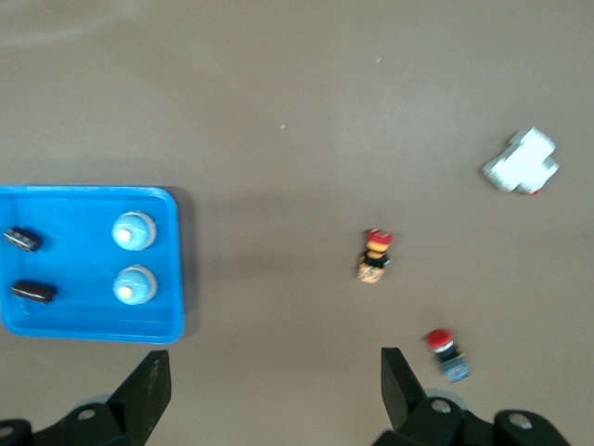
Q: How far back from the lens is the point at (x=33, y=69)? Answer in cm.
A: 56.9
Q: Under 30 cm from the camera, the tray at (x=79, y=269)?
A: No.
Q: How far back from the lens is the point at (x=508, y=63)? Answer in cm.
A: 49.8
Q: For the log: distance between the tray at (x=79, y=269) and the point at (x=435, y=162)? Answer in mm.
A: 619
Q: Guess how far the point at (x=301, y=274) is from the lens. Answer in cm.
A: 58.5
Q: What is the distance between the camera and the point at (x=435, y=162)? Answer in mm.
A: 533
